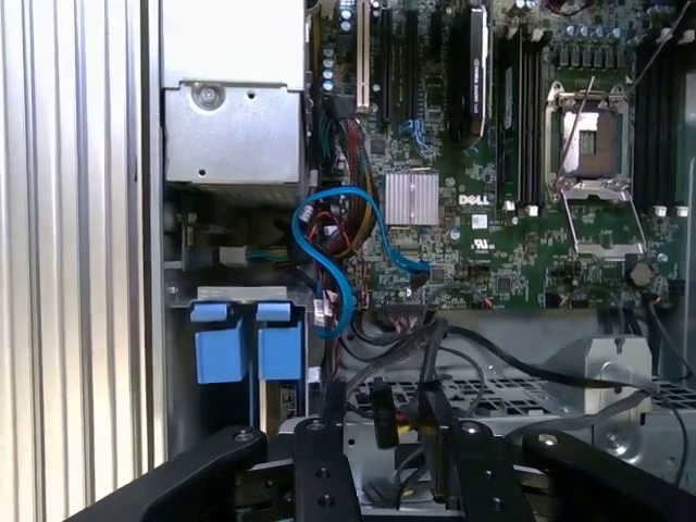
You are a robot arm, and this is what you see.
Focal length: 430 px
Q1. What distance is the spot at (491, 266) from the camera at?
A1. Approximately 36.5 cm.

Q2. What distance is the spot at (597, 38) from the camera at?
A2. Approximately 36.3 cm.

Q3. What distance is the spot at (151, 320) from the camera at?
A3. Approximately 19.9 cm.

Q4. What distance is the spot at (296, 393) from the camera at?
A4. Approximately 22.2 cm.

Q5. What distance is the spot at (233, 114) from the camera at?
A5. Approximately 20.1 cm.

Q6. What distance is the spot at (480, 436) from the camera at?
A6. Approximately 11.2 cm.

